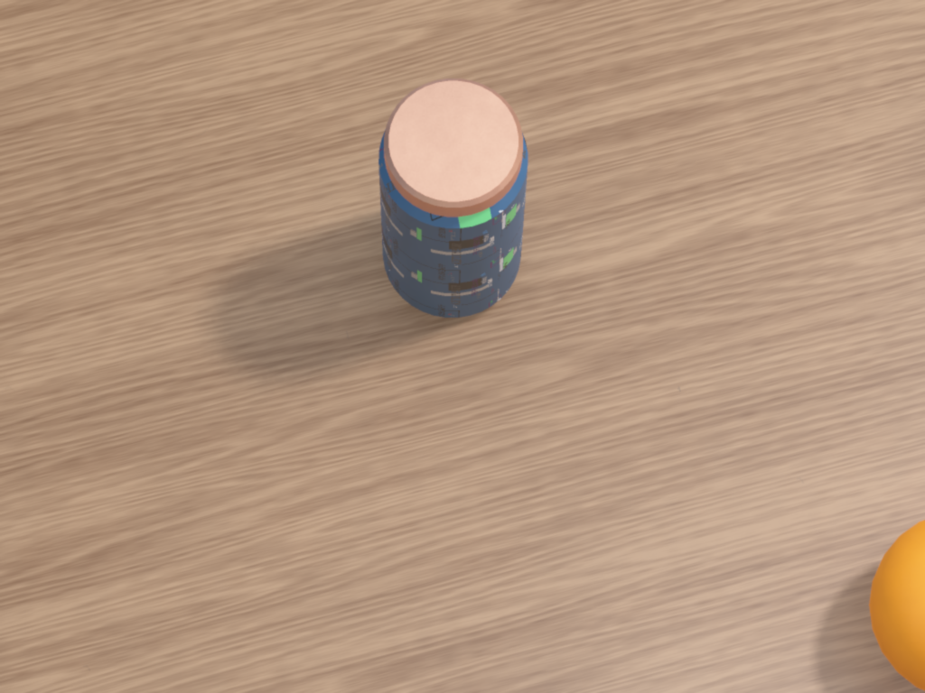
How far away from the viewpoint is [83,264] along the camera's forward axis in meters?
1.502

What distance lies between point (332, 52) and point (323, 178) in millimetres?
63

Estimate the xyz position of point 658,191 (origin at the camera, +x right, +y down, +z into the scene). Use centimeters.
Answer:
(9.1, -7.2, 151.5)

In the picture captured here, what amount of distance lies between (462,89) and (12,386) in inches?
10.39

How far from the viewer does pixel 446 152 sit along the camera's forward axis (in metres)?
1.365

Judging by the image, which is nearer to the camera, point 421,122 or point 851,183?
point 421,122

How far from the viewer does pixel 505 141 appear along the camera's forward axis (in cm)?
136.7

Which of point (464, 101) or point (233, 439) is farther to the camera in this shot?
point (233, 439)

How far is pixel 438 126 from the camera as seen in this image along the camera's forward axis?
136.9 centimetres

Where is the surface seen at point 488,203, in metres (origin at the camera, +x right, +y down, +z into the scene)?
(0.011, -0.060, 1.366)

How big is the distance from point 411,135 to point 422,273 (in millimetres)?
92

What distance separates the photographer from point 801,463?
1475mm

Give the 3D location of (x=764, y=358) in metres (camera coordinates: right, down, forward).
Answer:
(0.138, 0.006, 1.490)

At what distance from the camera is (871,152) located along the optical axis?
152.2 centimetres

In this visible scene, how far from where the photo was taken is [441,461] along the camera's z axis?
1.474 metres

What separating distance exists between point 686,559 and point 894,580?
4.20 inches

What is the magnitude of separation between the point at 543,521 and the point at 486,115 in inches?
7.94

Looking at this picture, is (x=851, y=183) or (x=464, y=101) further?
(x=851, y=183)

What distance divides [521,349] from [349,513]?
110mm

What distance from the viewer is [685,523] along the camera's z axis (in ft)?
4.809

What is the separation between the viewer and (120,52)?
153.5 centimetres
